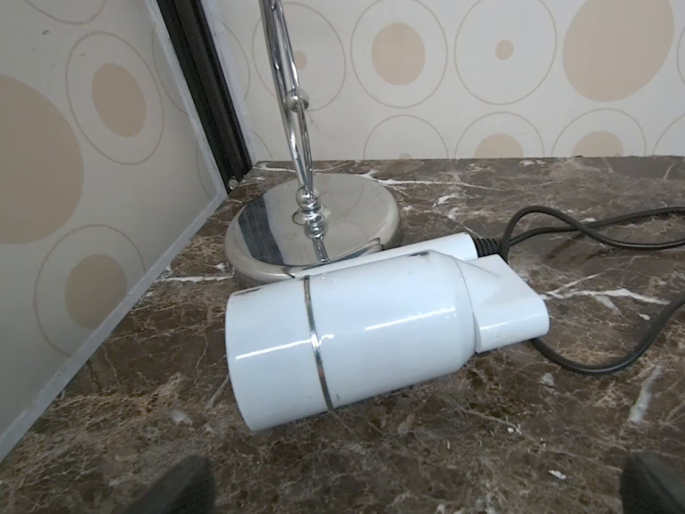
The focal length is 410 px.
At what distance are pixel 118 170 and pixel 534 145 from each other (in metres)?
0.421

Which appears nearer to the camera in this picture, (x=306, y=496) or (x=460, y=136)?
(x=306, y=496)

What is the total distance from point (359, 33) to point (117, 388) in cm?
36.5

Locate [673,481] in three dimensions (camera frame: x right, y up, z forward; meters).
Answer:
(0.066, -0.042, 0.072)

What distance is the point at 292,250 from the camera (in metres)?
0.321

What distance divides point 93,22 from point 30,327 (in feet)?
0.773

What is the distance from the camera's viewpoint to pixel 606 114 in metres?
0.402

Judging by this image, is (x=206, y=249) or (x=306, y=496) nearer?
(x=306, y=496)

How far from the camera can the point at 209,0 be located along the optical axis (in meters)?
0.454

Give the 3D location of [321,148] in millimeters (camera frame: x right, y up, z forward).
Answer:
(-21, 125, 514)

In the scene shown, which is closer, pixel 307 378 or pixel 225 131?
pixel 307 378

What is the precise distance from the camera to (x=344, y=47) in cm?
44.4

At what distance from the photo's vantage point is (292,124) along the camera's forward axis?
0.286 meters

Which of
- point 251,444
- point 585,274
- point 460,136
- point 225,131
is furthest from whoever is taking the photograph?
point 225,131

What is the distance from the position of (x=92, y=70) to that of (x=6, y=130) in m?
0.090

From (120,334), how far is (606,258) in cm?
35.1

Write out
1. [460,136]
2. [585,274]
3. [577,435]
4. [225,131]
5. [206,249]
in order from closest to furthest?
[577,435] < [585,274] < [206,249] < [460,136] < [225,131]

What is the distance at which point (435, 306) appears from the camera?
0.197 metres

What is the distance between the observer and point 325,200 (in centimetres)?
36.6

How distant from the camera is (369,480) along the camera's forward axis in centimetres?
20.0

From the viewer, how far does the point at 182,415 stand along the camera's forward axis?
253 mm

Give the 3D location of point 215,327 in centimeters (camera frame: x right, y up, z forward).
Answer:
(-8.3, -4.5, 30.3)

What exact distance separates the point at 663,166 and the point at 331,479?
0.400m
